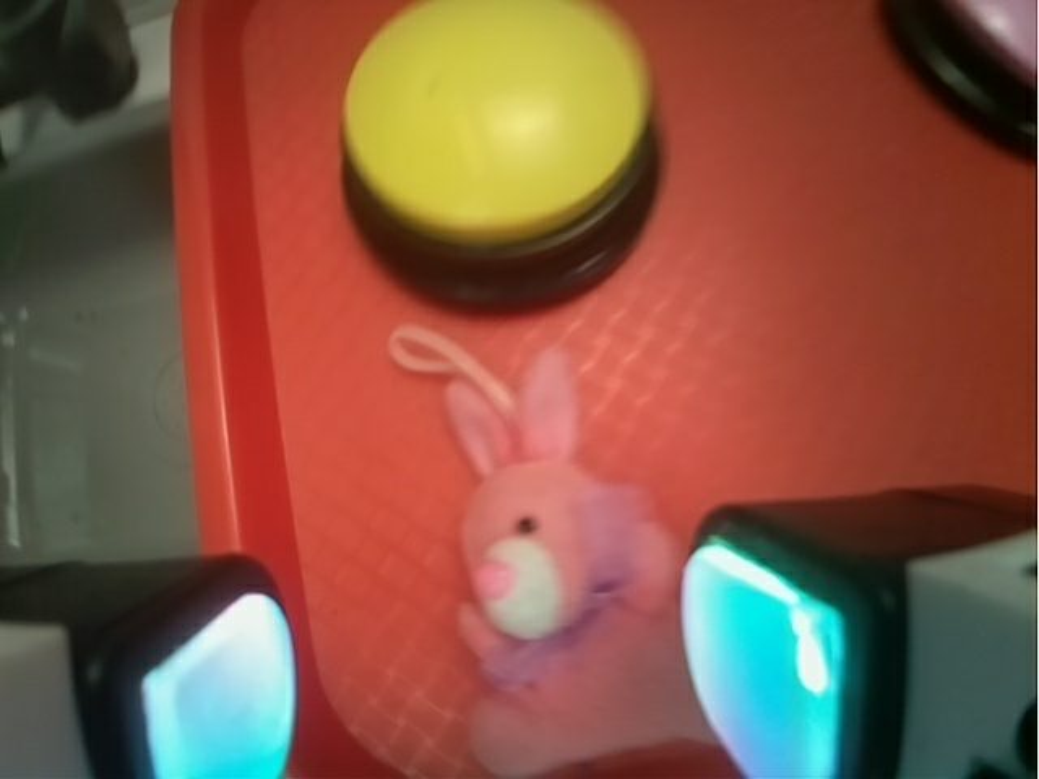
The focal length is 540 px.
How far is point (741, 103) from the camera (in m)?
0.154
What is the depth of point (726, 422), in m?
0.136
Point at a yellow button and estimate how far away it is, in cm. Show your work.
Pixel: (495, 122)
Edge pixels: (344, 124), (646, 124)
Size in pixels = 646 - 344 = 302 px
True size ≈ 7.0 cm
Depth = focal length · true size / size in pixels = 540 · 7.0 / 302 = 12.5 cm
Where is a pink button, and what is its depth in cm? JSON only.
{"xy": [981, 41], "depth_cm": 13.3}
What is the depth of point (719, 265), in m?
0.144
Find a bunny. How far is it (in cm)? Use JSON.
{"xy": [546, 568], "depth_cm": 10.1}
